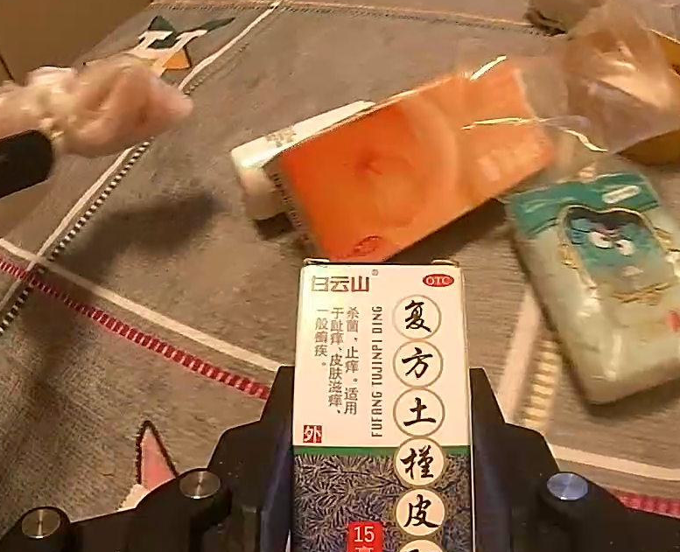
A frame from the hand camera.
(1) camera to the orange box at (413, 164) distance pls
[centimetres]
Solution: The orange box at (413, 164) appears at a camera distance of 17.3 centimetres.
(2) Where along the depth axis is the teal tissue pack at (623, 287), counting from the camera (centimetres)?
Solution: Relative to the camera, the teal tissue pack at (623, 287) sits at a depth of 14.2 centimetres.
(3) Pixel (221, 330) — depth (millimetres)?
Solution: The distance from the camera to pixel (221, 330) is 184 millimetres.
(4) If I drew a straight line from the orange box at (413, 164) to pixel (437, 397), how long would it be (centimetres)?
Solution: The straight-line distance between the orange box at (413, 164) and pixel (437, 397) is 9.5 centimetres.
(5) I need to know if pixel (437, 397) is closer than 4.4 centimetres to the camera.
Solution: No.
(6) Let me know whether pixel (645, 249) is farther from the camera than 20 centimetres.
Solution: No.
